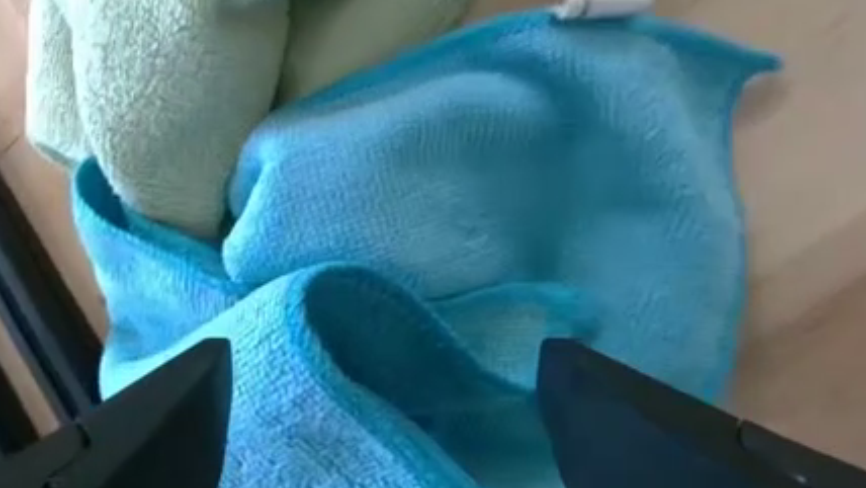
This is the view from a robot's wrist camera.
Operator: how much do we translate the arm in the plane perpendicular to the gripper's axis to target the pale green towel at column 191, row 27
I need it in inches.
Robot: 1.9 to the left; 2.1 up
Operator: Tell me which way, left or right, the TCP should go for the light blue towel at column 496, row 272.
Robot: right
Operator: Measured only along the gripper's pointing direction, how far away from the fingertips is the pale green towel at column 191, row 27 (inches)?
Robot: 3.2
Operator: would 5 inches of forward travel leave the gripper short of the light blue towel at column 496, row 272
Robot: No
